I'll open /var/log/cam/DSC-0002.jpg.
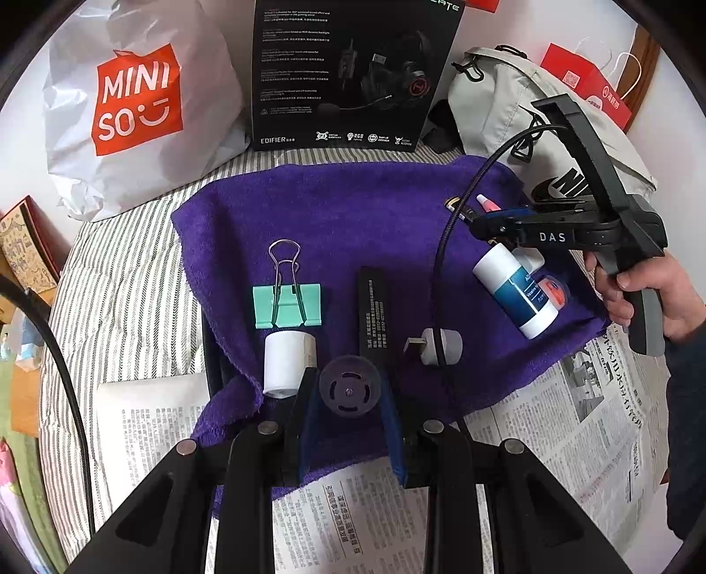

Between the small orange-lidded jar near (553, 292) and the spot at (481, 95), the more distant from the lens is the spot at (481, 95).
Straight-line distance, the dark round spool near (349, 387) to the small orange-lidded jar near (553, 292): 21 centimetres.
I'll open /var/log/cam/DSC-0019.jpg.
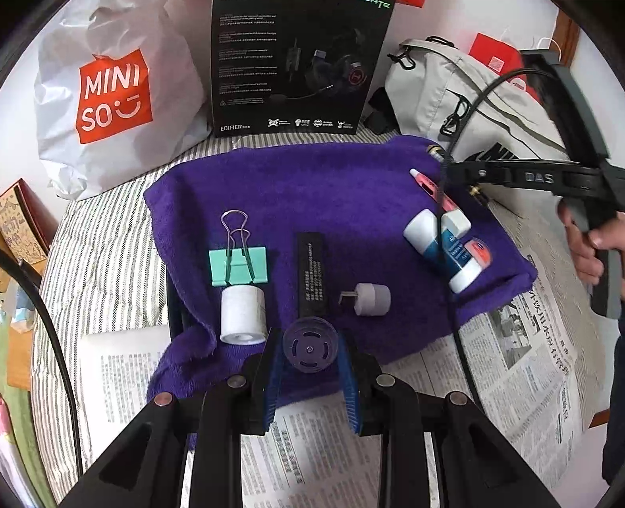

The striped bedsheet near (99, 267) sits 17 centimetres from the camera.
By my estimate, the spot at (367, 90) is 28 centimetres from the camera.
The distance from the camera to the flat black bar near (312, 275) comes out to 17 centimetres.
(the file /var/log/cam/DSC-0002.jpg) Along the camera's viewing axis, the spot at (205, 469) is 6 centimetres out.
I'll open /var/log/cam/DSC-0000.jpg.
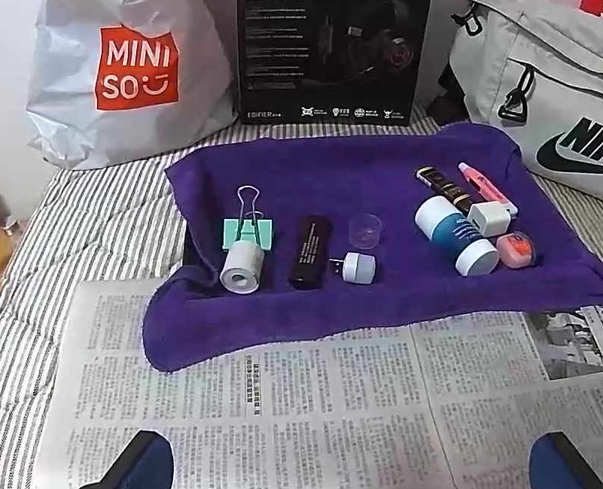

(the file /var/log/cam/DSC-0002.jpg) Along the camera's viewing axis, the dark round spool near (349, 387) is 12 centimetres out.
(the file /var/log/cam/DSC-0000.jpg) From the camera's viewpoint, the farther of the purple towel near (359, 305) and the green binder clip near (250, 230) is the green binder clip.
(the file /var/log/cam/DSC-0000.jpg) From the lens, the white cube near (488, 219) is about 39 centimetres away.
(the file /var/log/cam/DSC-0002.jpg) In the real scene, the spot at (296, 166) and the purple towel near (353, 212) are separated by 6 centimetres, point to point.
